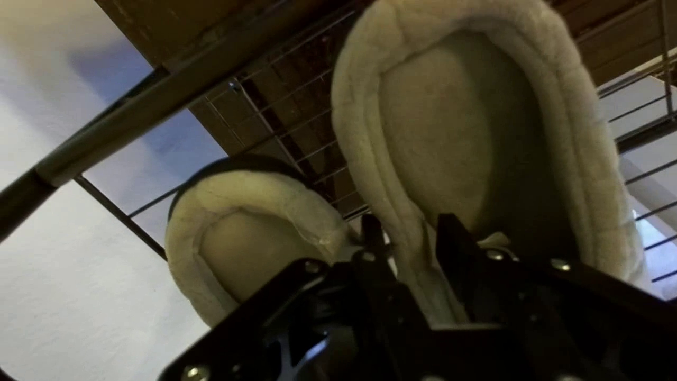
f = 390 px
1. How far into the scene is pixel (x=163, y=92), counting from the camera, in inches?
6.5 in
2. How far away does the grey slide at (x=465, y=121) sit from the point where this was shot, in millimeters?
156 mm
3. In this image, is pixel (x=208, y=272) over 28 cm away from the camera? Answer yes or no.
no
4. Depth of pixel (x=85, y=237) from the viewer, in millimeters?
572 mm
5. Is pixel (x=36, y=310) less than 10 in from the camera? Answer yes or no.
no
